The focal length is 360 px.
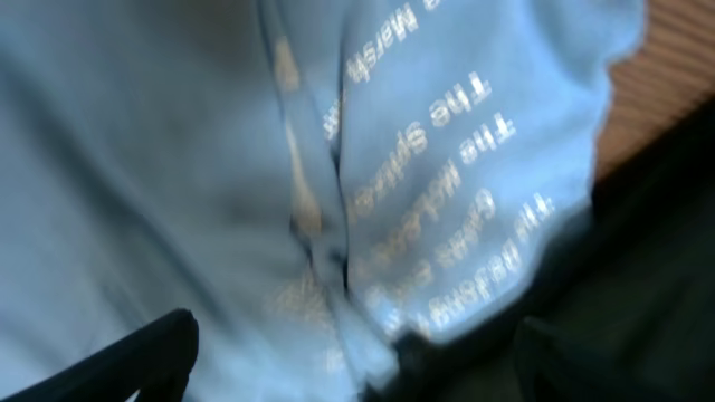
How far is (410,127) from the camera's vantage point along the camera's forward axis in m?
0.14

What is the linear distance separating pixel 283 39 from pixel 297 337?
0.13 metres

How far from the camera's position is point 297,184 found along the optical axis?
0.454 ft

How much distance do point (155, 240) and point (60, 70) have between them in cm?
6.4

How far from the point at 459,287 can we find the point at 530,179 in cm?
5.7

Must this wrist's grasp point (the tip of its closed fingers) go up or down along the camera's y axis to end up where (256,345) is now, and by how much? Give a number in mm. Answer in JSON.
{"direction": "down", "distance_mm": 32}

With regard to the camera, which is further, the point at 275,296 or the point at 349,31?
the point at 275,296

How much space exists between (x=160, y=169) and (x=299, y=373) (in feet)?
0.38

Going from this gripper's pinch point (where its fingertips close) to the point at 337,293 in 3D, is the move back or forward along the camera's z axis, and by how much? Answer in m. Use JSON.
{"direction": "forward", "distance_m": 0.065}

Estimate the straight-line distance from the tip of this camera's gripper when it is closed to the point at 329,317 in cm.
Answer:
7.3

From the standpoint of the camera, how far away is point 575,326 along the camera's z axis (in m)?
0.18

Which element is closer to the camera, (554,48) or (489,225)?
(554,48)

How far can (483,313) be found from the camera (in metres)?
0.17

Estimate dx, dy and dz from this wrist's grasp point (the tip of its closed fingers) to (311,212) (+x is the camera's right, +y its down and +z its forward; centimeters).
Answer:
(-1.8, -3.0, 4.8)

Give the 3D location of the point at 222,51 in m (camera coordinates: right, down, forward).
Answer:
(-0.044, -0.049, 0.117)

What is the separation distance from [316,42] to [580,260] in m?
0.15

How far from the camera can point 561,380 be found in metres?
0.07

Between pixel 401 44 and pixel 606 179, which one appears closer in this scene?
pixel 401 44

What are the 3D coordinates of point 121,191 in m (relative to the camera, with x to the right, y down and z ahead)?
(-0.086, -0.004, 0.131)

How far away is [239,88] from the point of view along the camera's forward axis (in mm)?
122

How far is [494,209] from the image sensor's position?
0.15m

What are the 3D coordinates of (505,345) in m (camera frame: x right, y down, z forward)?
(0.075, 0.073, 0.183)

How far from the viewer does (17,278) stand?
0.455 ft

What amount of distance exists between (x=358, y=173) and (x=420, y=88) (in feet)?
0.13

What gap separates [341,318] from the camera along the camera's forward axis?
16.6 centimetres
